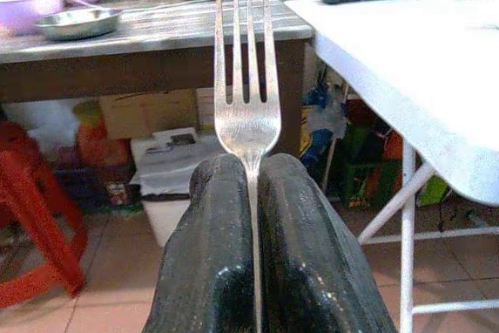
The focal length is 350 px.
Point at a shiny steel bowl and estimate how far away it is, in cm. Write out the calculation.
Location: (85, 23)
Endpoints: (40, 29), (118, 18)
Span in pixels = √((118 - 40)² + (29 - 18)²) = 79 px
True span ≈ 13.7 cm
Depth = focal length · true span / span in pixels = 350 · 13.7 / 79 = 60.7 cm
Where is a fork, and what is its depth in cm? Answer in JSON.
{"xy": [248, 125], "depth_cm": 11.6}
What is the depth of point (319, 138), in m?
1.016
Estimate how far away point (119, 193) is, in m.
1.317
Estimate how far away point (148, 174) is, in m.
1.043
